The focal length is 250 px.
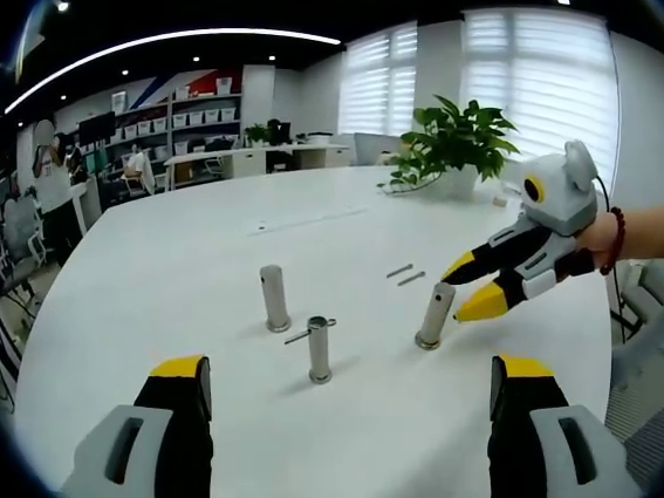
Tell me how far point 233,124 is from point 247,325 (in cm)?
519.3

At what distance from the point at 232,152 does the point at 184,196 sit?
2105 millimetres

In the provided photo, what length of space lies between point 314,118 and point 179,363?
214.37 inches

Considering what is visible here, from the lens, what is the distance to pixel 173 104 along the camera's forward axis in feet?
11.42

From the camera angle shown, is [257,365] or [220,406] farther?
[257,365]

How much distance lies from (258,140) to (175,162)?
117.7 centimetres

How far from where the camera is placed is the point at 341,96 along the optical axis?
3911 millimetres

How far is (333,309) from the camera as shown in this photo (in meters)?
0.26

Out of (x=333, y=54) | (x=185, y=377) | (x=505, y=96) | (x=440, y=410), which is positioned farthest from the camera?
(x=333, y=54)

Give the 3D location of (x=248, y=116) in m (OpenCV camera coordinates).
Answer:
(-1.775, -2.769, 4.476)

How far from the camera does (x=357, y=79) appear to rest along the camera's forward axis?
3.46 meters

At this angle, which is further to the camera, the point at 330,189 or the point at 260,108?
the point at 260,108

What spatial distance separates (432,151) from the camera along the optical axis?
28.06 inches

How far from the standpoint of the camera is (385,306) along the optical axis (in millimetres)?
268

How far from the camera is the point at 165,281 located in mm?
289

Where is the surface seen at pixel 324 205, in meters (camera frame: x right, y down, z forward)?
(-0.017, -0.105, 0.598)

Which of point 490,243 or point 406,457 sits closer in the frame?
point 406,457

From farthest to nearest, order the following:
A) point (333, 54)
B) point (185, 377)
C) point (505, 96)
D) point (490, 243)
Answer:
point (333, 54)
point (505, 96)
point (490, 243)
point (185, 377)

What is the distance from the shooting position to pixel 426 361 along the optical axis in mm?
196

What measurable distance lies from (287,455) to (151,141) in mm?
5260

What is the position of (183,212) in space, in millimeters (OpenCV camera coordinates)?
(-385, -94, 554)

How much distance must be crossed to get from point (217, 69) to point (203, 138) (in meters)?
1.60

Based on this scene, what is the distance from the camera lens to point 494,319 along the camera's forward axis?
238 millimetres
